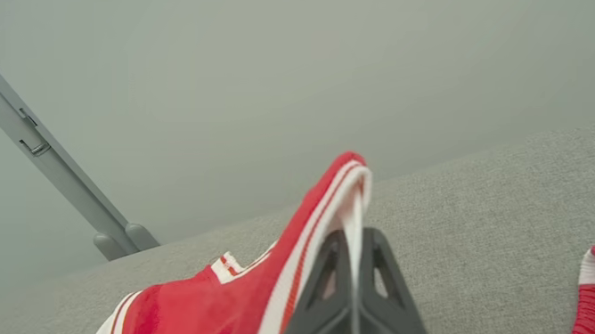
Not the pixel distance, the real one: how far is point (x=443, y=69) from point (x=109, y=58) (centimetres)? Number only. 45.2
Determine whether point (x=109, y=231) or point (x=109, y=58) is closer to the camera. point (x=109, y=58)
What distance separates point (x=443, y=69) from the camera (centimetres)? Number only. 56.3
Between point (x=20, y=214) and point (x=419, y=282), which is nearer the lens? point (x=419, y=282)
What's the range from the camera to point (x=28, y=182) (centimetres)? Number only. 77.7
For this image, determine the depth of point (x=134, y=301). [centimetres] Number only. 30.4
